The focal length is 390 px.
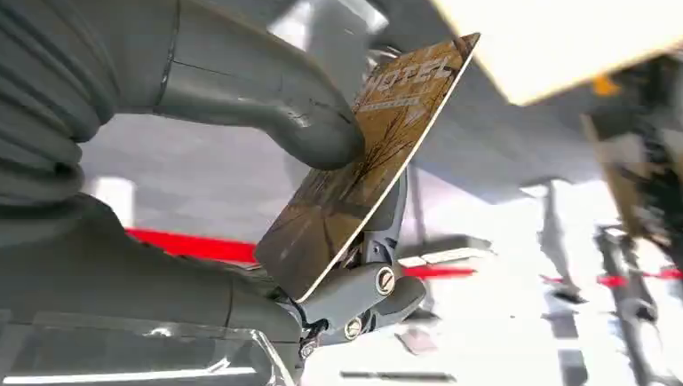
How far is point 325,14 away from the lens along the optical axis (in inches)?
47.05

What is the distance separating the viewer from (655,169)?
1.473m

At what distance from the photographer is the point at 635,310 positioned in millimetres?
1469

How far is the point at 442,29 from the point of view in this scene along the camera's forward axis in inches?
56.59

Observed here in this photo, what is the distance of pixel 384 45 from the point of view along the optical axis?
1.507m

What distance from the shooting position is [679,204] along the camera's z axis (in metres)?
1.417

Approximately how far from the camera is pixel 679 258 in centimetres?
135.9

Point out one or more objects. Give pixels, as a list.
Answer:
- card [369, 160]
